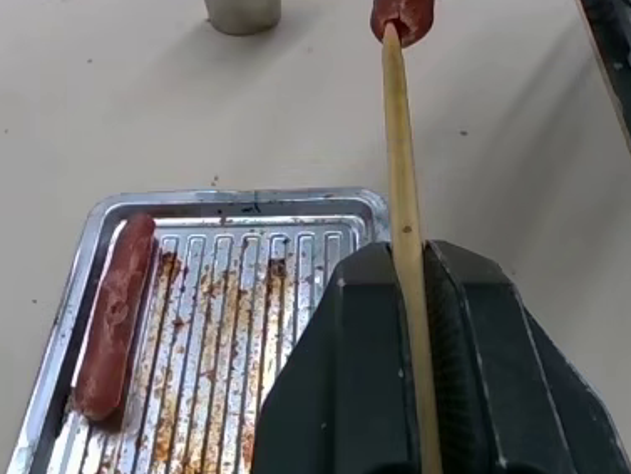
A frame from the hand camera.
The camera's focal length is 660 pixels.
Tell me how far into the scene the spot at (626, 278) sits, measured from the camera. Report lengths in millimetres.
268 mm

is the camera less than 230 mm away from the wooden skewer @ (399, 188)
yes

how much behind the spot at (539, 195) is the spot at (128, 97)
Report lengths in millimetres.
74 mm

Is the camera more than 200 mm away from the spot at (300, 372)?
no

